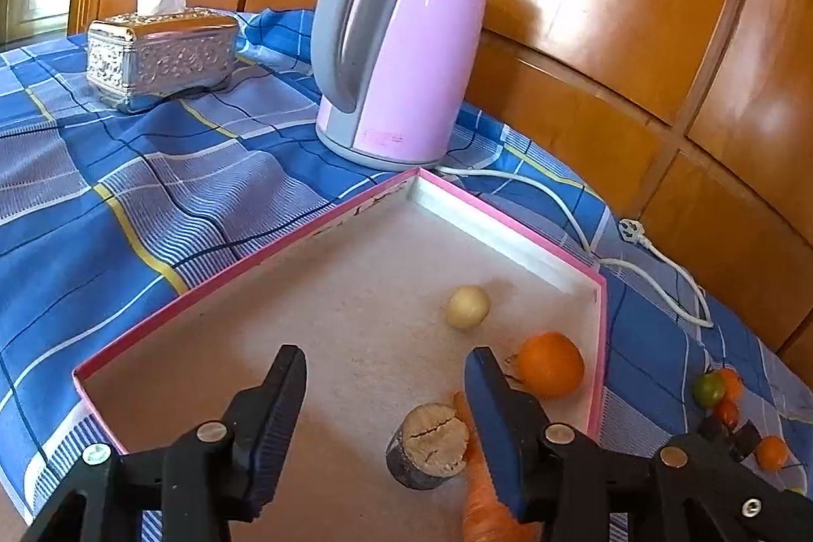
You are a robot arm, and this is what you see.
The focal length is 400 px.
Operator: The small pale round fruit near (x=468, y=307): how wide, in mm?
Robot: Probably around 25 mm.
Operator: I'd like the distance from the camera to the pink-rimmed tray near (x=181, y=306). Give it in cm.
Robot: It's about 15.5 cm away.
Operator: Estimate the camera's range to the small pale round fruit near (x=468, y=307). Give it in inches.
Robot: It's roughly 9.1 in from the lens.
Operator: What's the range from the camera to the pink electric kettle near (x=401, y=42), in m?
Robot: Around 0.316 m.
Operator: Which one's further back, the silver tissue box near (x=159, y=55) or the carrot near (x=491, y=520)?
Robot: The silver tissue box is farther.
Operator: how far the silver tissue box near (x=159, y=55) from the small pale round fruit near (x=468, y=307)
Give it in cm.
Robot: 40.1 cm or so.
